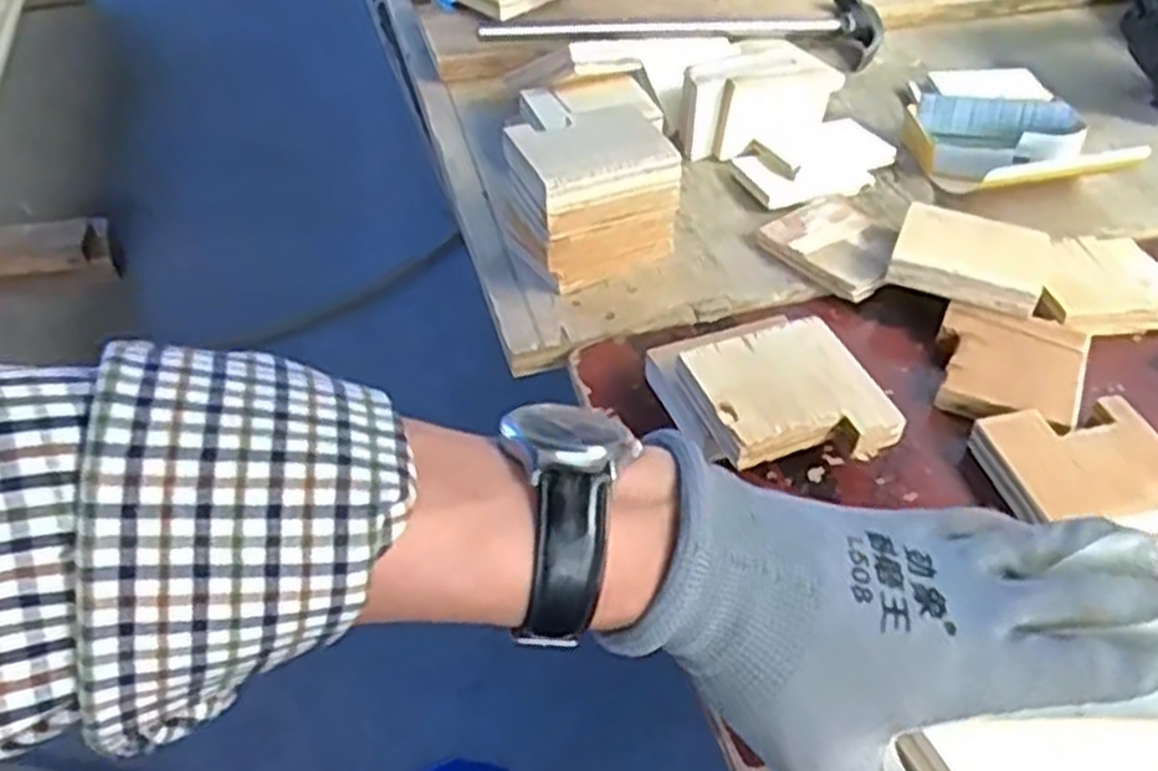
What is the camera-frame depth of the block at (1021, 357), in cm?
55.3
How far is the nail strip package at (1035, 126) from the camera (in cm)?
72.4
